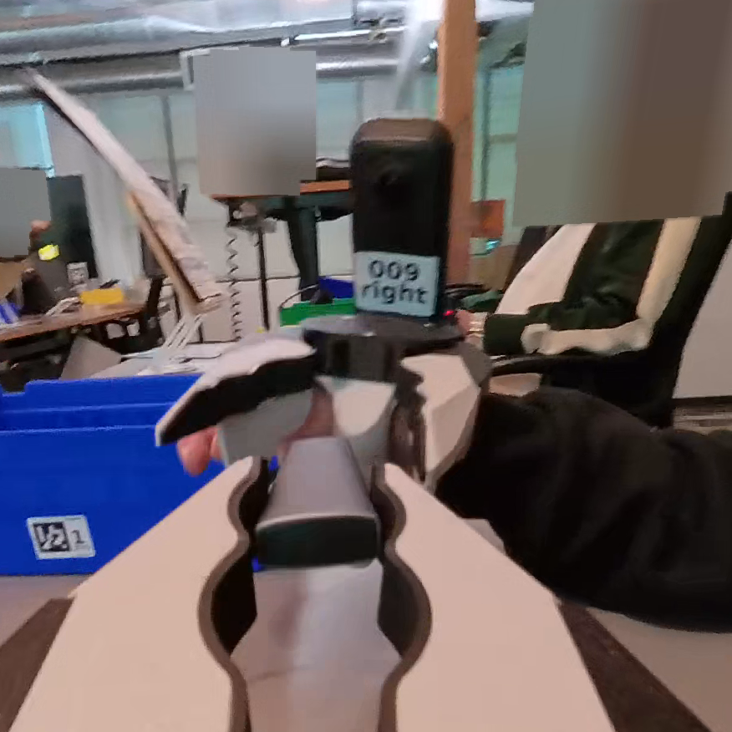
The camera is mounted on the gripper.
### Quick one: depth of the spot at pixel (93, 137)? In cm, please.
The camera is 126.8cm from the spot at pixel (93, 137).

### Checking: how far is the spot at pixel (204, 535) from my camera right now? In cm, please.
Roughly 10.4cm.

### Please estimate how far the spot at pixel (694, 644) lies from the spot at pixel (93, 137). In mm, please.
Around 1249mm.

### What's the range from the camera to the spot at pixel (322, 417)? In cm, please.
The camera is 30.2cm from the spot at pixel (322, 417).

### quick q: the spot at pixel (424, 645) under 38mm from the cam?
no

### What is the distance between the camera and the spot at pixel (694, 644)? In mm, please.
Close to 321mm.

